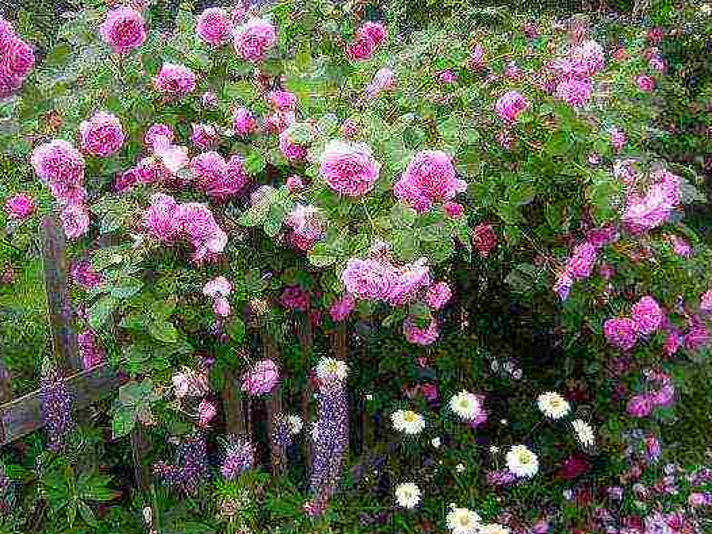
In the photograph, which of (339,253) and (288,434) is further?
(288,434)

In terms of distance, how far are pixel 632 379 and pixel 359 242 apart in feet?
4.63

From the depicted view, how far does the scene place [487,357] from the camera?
2.83 metres

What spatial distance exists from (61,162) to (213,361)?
0.64 meters

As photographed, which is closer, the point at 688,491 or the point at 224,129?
the point at 224,129

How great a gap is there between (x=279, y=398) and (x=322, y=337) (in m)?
0.37

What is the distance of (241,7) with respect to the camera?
2501mm

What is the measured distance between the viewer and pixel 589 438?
259 cm

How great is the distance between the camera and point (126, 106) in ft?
6.02

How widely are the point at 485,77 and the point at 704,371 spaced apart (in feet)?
5.13

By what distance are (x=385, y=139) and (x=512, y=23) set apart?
4.94ft

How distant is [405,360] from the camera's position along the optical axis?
8.67 feet

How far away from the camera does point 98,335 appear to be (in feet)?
6.84

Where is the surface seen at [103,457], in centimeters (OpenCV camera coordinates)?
(-79, 60, 228)

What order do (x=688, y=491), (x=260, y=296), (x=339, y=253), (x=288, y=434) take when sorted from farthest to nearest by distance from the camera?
(x=688, y=491)
(x=288, y=434)
(x=260, y=296)
(x=339, y=253)

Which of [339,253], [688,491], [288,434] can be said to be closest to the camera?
[339,253]

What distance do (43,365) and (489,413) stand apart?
5.63 feet

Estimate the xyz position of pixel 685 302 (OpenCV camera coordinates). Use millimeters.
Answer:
(1074, 114, 2398)

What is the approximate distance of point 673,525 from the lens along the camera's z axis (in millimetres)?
2551

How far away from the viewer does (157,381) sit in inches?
68.7

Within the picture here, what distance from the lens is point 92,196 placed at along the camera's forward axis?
193cm

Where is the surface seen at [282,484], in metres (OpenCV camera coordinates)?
(-0.23, 0.68, 2.26)
